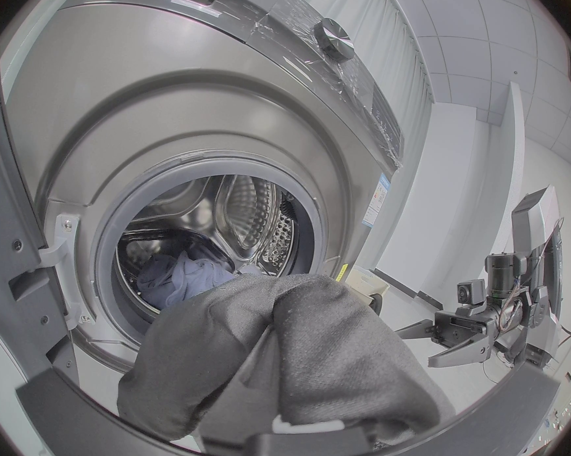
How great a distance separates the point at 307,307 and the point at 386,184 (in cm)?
35.9

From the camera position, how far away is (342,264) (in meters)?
0.34

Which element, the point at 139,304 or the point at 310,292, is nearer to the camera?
the point at 310,292

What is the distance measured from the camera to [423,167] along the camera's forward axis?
1885mm

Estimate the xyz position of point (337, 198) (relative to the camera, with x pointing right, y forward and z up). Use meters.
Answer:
(0.082, 0.261, 0.047)

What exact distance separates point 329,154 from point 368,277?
3.066ft

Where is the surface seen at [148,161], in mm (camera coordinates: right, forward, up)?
(-112, 111, 55)

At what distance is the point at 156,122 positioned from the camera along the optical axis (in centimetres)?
10.3

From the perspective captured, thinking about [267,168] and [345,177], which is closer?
[267,168]

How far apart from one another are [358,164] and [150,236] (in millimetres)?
492

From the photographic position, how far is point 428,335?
0.18 m

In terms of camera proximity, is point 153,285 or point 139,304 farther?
point 153,285

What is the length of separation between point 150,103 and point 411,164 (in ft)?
8.12

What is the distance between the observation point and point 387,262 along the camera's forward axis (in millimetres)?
2111

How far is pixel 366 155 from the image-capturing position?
0.817 feet

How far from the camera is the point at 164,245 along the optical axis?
0.40 meters

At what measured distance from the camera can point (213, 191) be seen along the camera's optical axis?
0.41 metres

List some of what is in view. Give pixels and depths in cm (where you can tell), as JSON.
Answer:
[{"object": "drum", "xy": [245, 211], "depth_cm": 51.1}, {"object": "dark grey garment", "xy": [298, 349]}]
